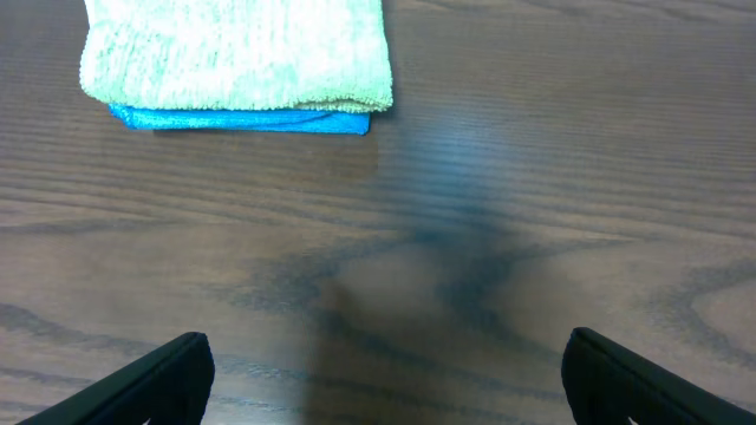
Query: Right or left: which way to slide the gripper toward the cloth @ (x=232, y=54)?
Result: left
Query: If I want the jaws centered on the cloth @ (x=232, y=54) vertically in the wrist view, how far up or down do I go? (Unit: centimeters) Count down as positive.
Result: -5.8
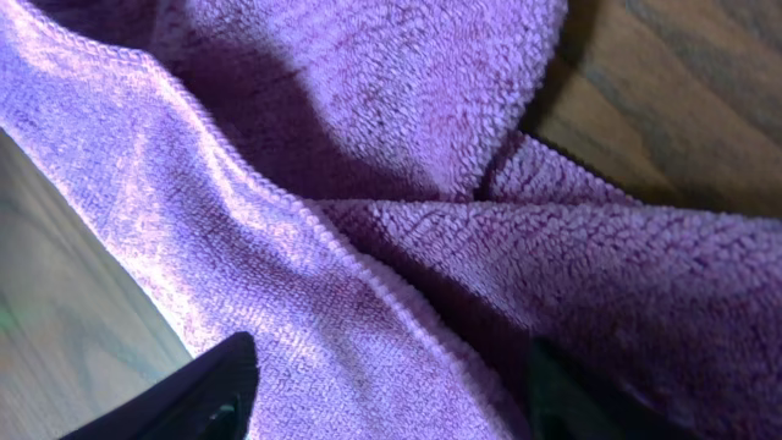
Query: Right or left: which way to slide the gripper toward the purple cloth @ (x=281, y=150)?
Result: left
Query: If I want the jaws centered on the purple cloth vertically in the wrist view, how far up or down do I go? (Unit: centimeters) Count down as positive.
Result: -3.7
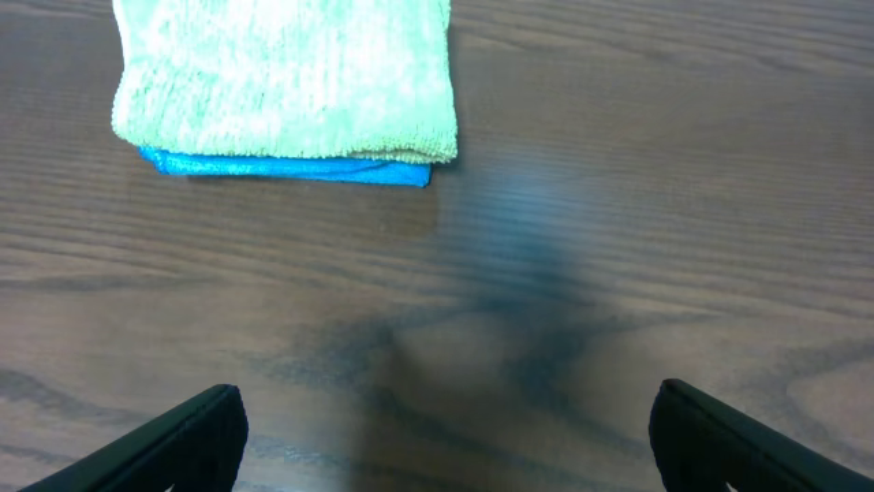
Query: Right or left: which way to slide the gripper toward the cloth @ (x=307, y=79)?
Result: left
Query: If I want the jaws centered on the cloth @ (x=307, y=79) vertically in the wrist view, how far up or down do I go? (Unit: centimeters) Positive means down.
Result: -5.0
